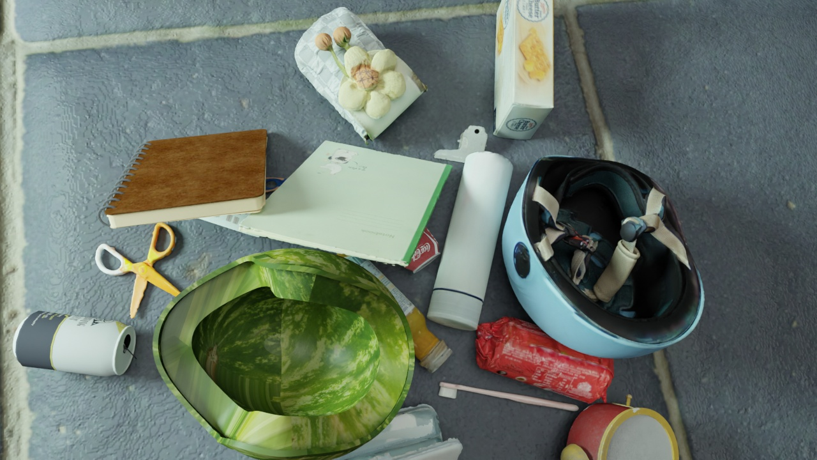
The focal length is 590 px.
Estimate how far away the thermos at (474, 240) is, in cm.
76.2
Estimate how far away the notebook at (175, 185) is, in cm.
69.2
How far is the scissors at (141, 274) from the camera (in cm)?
73.6
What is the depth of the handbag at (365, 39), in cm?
77.6
